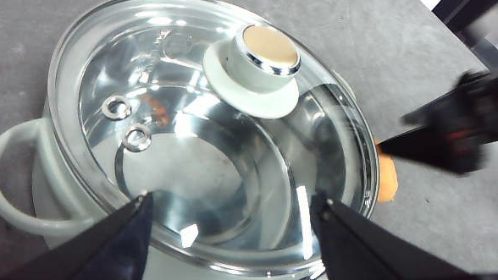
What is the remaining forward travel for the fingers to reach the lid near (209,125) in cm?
24.1 cm
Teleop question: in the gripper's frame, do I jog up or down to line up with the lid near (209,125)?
down
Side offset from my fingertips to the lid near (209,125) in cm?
left 2.3 cm
